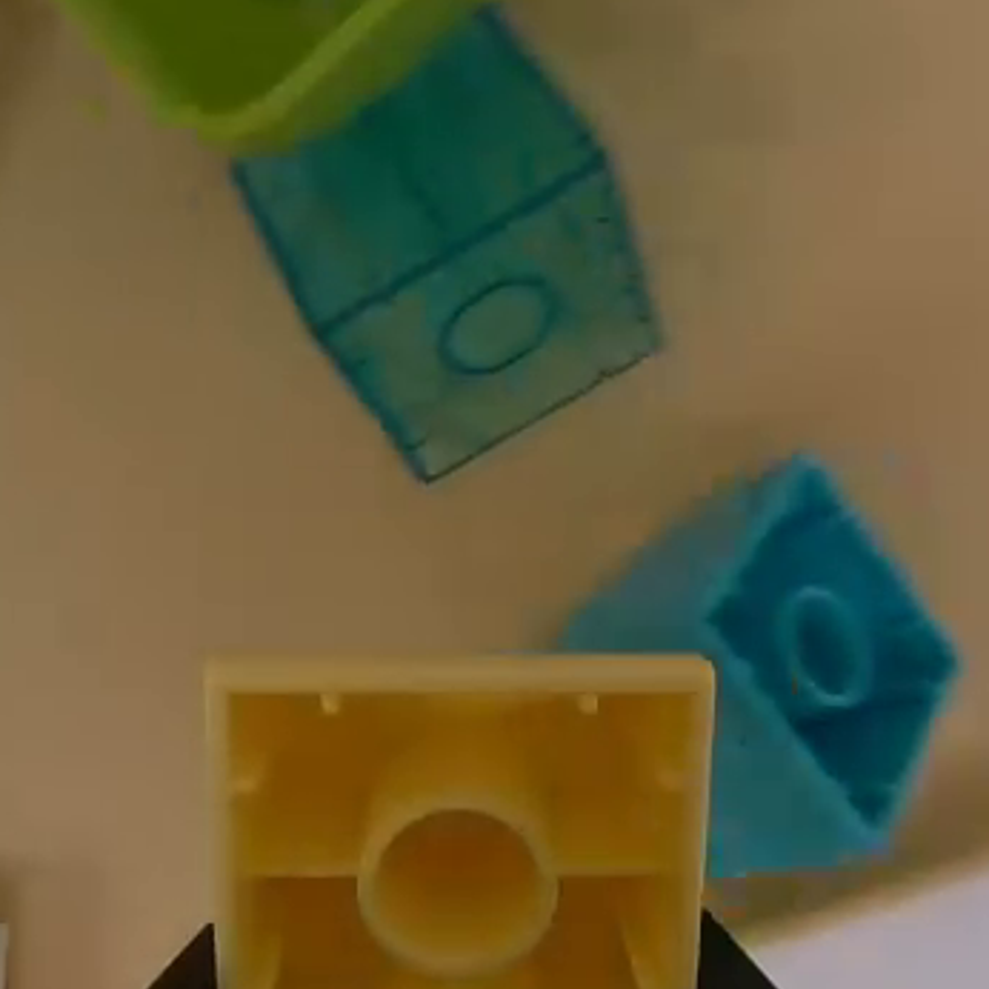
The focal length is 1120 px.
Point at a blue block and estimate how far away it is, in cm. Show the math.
Pixel: (447, 235)
Edge pixels: (318, 336), (608, 158)
Apparent size = √((608 - 318)² + (336 - 158)²) = 340 px
Physical size ≈ 3.4 cm
Distance from the camera = focal length · physical size / apparent size = 1120 · 3.4 / 340 = 11.2 cm
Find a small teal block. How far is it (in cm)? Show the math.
Pixel: (773, 584)
Edge pixels: (679, 526), (885, 841)
Apparent size = √((885 - 679)² + (841 - 526)²) = 376 px
Physical size ≈ 4.2 cm
Distance from the camera = focal length · physical size / apparent size = 1120 · 4.2 / 376 = 12.5 cm
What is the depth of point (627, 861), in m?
0.077
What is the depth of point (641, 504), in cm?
13.7
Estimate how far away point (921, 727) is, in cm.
12.2
